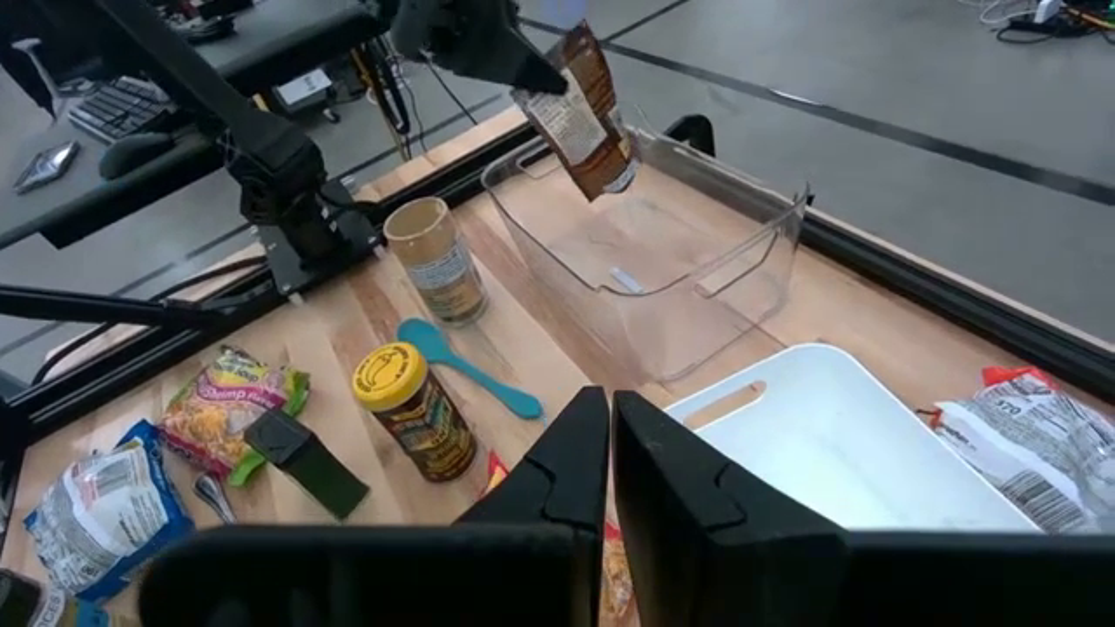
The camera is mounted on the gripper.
(1) What's the grasp width for the yellow-lidded jar located at column 396, row 385?
A) 0.126 m
B) 0.044 m
C) 0.063 m
D) 0.089 m
Solution: B
